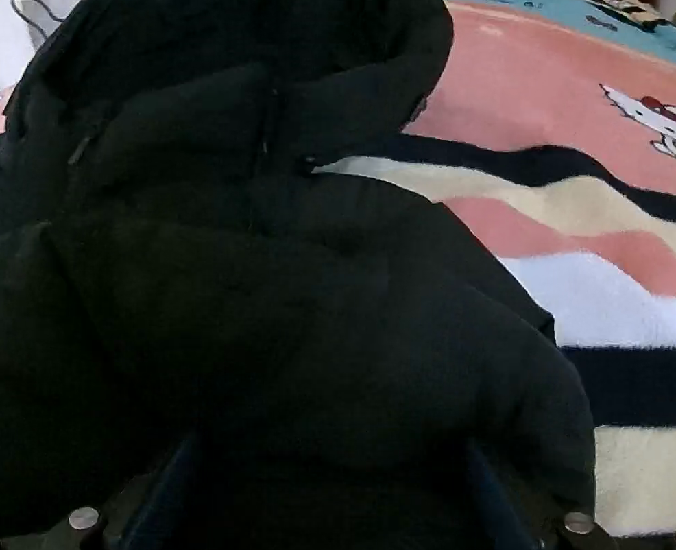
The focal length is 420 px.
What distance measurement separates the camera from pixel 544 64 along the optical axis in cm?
43.9

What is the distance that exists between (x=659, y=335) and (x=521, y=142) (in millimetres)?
186

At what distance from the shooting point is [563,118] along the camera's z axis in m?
0.33

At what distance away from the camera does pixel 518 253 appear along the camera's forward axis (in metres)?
0.20

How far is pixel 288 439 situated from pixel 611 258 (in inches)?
7.52

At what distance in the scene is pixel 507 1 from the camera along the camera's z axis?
2.286 feet

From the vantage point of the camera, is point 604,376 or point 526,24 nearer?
point 604,376

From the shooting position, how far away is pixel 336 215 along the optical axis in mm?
169

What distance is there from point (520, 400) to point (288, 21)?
0.31 metres

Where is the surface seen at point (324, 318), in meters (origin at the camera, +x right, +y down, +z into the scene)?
(-0.004, 0.012, 0.114)

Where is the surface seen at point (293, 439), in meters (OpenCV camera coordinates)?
(-0.012, 0.044, 0.108)

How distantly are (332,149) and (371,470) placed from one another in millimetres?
167

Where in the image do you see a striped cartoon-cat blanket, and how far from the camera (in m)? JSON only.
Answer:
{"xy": [665, 337], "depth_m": 0.154}

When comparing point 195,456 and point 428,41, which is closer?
point 195,456

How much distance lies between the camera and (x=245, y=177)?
0.19 m

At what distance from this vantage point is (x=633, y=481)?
0.391ft

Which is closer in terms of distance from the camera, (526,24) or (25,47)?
(526,24)

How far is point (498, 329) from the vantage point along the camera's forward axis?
11.5 cm
